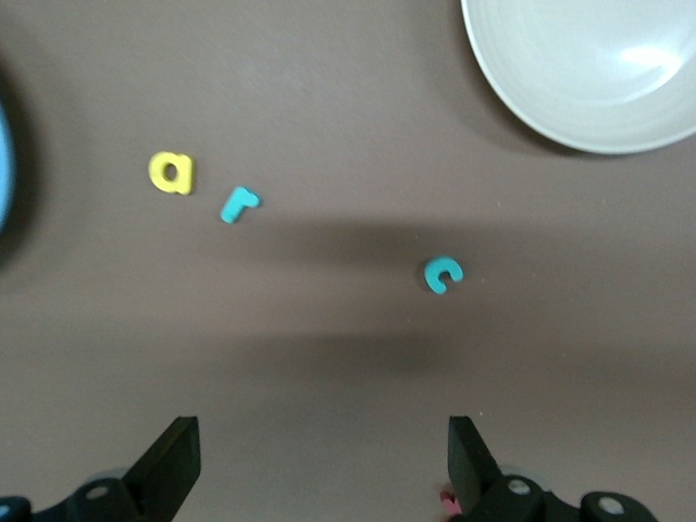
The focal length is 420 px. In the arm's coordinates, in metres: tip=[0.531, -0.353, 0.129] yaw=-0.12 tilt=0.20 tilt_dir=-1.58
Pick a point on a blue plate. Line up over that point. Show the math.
Blue plate: at (5, 140)
Where the gripper would land: (331, 298)
Error right in the picture ~ -0.180 m
Error up in the picture ~ 0.110 m
Picture right, in the arm's axes = (cos(yaw), sin(yaw)) = (cos(-0.12), sin(-0.12)) = (0.993, -0.120)
Picture up, in the arm's axes = (-sin(yaw), cos(yaw)) = (0.120, 0.993)
Move = error right * picture right + error up * picture up = -0.180 * (0.993, -0.120) + 0.110 * (0.120, 0.993) = (-0.166, 0.131) m
Target = tip + move = (0.531, -0.353) + (-0.166, 0.131) = (0.365, -0.222) m
Distance to move = sqrt((-0.166)**2 + 0.131**2) = 0.211 m
Lined up already (within 0.02 m)? 0.211 >= 0.02, so no
